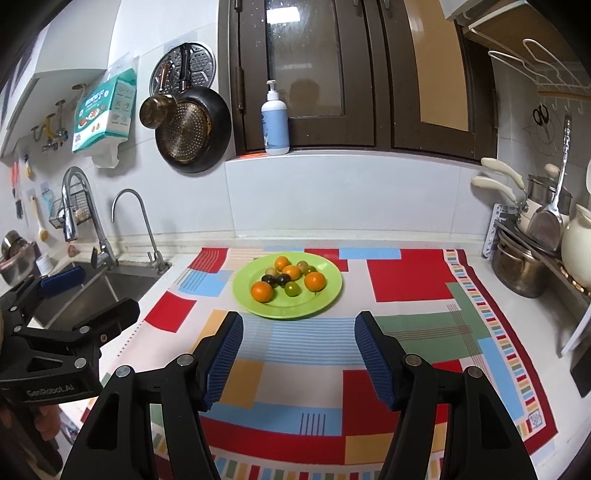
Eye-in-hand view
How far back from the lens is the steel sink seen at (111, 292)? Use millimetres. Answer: 491 mm
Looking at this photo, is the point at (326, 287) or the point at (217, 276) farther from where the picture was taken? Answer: The point at (217, 276)
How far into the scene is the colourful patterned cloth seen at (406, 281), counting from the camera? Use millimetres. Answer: 444 mm
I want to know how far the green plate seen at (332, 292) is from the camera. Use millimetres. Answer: 407 mm
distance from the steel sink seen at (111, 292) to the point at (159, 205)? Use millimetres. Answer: 300 mm
